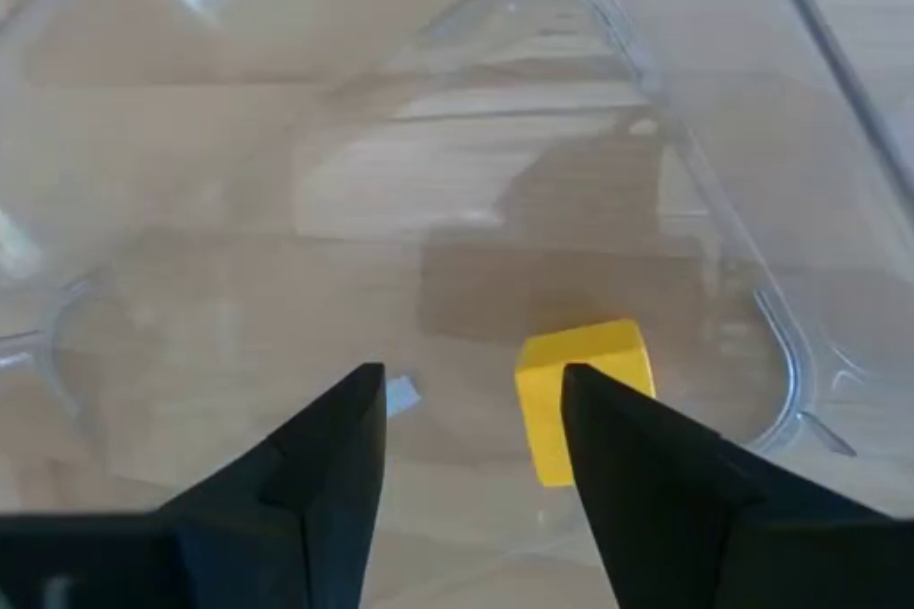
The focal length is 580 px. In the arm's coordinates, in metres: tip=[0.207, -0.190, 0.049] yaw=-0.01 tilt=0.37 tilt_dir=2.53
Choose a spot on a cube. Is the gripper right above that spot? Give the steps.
Cube: pixel (544, 410)
Going straight down, the gripper lands at: (525, 322)
Offset right in the image ≈ 0.009 m
Offset up in the image ≈ -0.014 m
Image right, in the arm's axes = (cos(yaw), sin(yaw)) = (cos(-0.01), sin(-0.01)) = (1.000, -0.010)
Image up, in the arm's axes = (-sin(yaw), cos(yaw)) = (0.010, 1.000)
Move = offset right × image right + offset up × image up = 0.009 × (1.000, -0.010) + (-0.014) × (0.010, 1.000) = (0.009, -0.014) m
Target = tip + move = (0.207, -0.190) + (0.009, -0.014) = (0.216, -0.204) m
Length of the move = √(0.009² + (-0.014)²) = 0.017 m
Lined up (within 0.02 m)? 0.017 < 0.02, so yes
